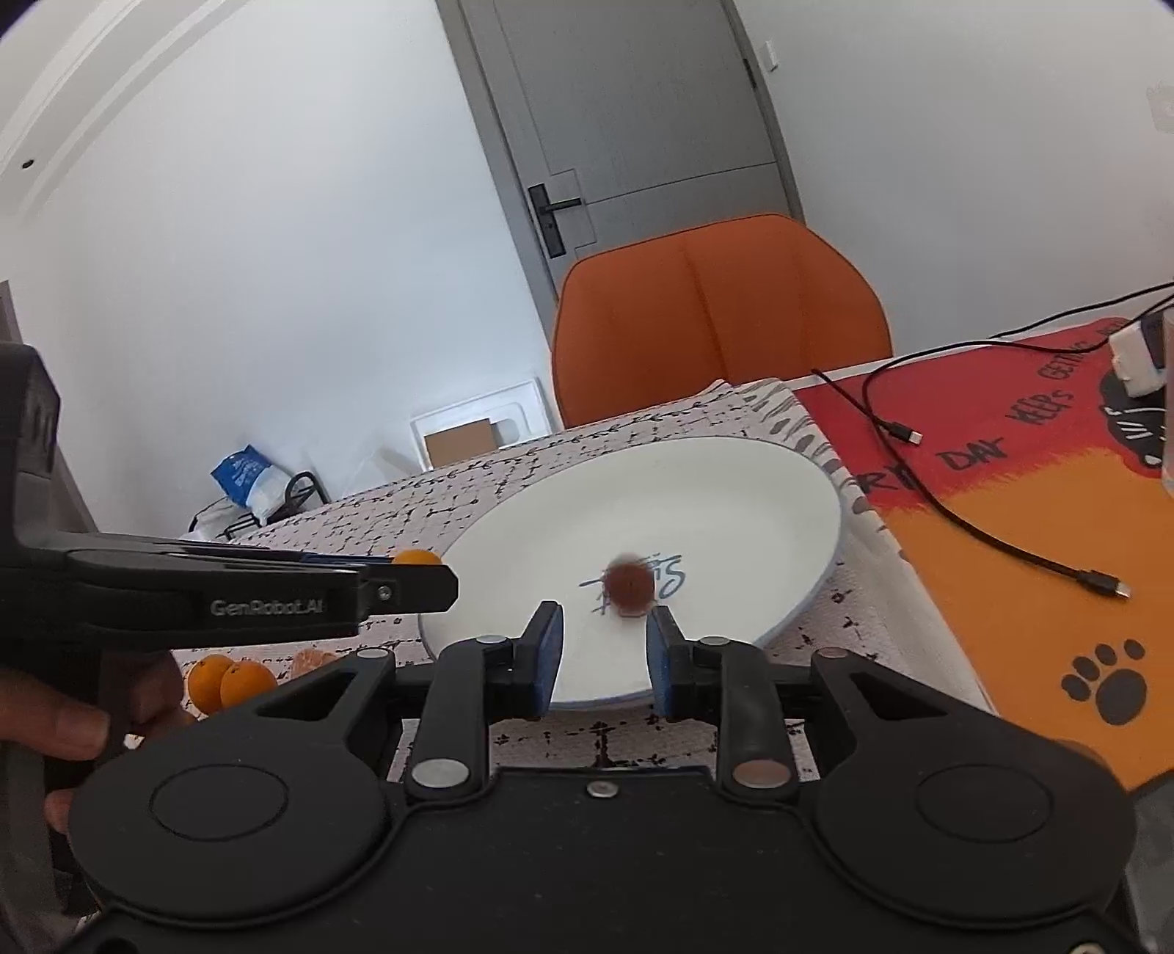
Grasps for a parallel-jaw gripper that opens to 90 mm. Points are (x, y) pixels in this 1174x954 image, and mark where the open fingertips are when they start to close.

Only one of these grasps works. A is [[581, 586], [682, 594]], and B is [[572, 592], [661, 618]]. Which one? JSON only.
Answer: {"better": "A", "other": "slips"}

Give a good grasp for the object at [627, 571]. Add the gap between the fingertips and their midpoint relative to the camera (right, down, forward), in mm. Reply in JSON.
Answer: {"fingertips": [[586, 605], [676, 575]], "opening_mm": 47, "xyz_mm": [14, 53, 268]}

